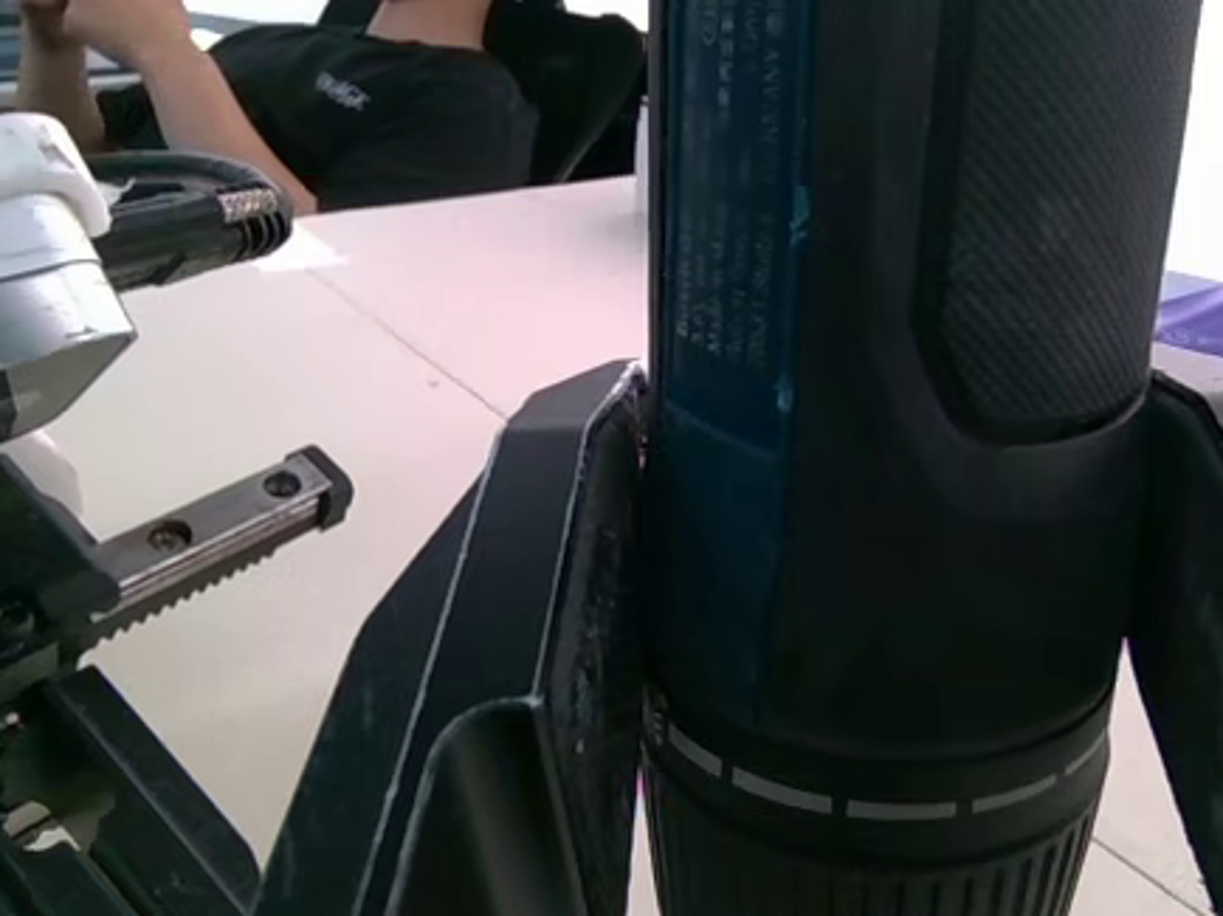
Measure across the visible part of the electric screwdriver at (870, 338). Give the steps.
True size ≈ 3.3 cm
Opposite edges: (651, 336), (1147, 342)
Size in pixels = √((1147 - 651)² + (342 - 336)²) = 496 px
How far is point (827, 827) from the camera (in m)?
0.08
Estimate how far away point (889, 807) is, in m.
0.08
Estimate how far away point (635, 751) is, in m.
0.08
